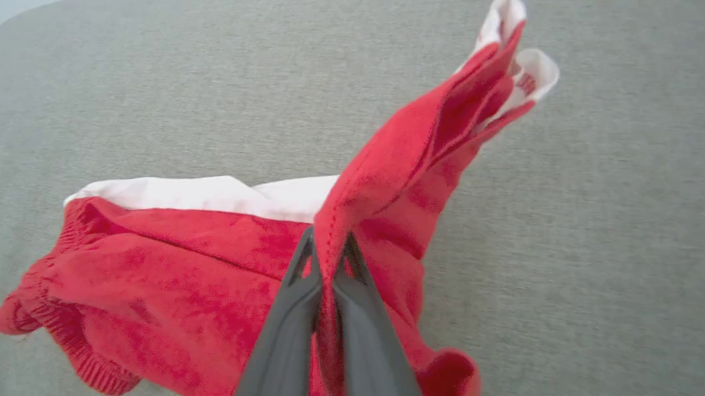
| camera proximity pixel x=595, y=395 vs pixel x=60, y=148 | pixel x=595, y=395 |
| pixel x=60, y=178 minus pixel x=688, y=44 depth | 5.0 centimeters |
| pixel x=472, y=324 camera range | 14.6 centimeters |
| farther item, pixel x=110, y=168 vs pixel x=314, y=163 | pixel x=110, y=168 |
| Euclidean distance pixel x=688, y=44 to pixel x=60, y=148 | 47.6 centimeters |
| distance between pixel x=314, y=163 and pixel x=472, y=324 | 12.4 centimeters |
